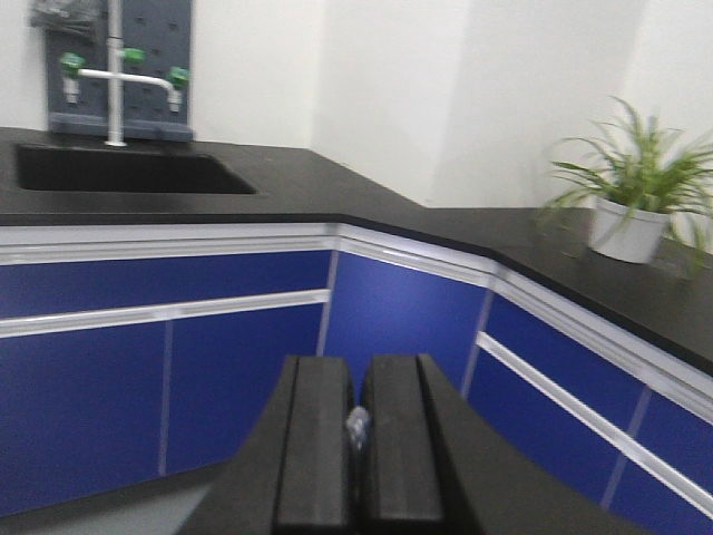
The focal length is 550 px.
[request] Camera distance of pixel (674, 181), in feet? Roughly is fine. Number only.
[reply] 4
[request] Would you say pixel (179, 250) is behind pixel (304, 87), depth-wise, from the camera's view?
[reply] No
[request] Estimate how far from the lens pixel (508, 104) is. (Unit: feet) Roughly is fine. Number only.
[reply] 5
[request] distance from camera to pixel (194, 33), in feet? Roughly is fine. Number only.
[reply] 5
